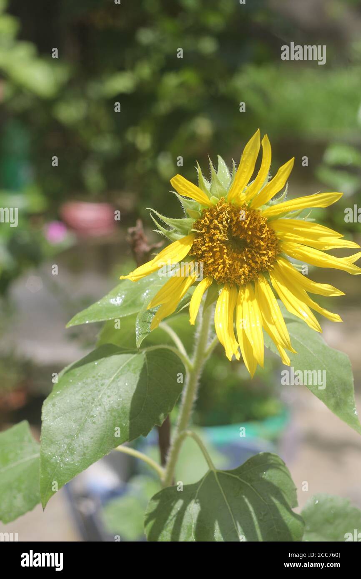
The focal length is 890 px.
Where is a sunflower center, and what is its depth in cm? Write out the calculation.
Pixel: (234, 243)
Opposite edges: (196, 222), (271, 264)
Span in the image = √((271 − 196)² + (264 − 222)²) = 86 px
Actual span ≈ 6.8 cm
Depth = focal length × actual span ÷ span in the image = 890 × 6.8 ÷ 86 = 70.4 cm
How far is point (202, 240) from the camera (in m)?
0.702
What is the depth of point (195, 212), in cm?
69.5
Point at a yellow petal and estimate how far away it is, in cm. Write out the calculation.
Pixel: (243, 335)
Opposite edges: (239, 288), (252, 377)
Span in the image = √((252 − 239)² + (377 − 288)²) = 90 px
Actual span ≈ 7.0 cm
Depth = focal length × actual span ÷ span in the image = 890 × 7.0 ÷ 90 = 69.2 cm
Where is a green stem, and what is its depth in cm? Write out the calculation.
Pixel: (189, 393)
Opposite edges: (166, 485), (209, 307)
Span in the image = √((209 − 166)² + (485 − 307)²) = 183 px
Actual span ≈ 15.4 cm
Depth = focal length × actual span ÷ span in the image = 890 × 15.4 ÷ 183 = 74.9 cm
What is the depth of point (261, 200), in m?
0.698
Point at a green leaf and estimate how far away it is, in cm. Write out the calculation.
Pixel: (104, 409)
Opposite edges: (40, 473), (169, 351)
Span in the image = √((169 − 40)² + (473 − 351)²) = 178 px
Actual span ≈ 13.5 cm
Depth = focal length × actual span ÷ span in the image = 890 × 13.5 ÷ 178 = 67.5 cm
